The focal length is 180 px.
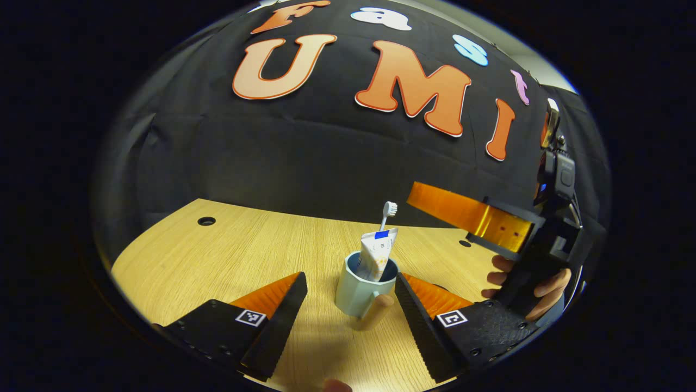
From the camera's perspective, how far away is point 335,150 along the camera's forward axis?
48.0 cm

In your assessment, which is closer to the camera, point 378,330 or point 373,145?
point 378,330

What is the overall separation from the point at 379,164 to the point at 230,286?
51.8cm

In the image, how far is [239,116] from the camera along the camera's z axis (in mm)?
398

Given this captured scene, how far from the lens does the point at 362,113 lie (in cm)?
43.6

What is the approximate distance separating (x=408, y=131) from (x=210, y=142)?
2.128 ft

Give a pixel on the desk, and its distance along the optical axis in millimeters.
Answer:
(218, 256), 286 millimeters

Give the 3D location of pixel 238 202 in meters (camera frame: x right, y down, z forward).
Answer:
(-0.386, 0.008, 0.527)

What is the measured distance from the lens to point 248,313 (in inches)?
2.57

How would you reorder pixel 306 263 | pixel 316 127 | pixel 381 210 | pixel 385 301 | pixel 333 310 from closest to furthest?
pixel 385 301 < pixel 333 310 < pixel 306 263 < pixel 316 127 < pixel 381 210

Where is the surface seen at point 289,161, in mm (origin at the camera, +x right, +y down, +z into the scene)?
(-176, -132, 482)

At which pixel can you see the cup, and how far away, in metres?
[355,289], 0.211 metres

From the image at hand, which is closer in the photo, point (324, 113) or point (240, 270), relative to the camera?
point (240, 270)

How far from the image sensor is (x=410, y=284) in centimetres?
11.8

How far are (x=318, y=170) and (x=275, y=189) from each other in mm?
157

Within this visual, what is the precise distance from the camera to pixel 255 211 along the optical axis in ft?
1.735

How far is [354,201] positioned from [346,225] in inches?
3.81

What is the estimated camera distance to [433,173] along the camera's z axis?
0.534 meters

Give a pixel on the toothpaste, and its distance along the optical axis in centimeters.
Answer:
(376, 253), 18.4 centimeters

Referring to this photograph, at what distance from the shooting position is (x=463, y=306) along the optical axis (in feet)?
0.235
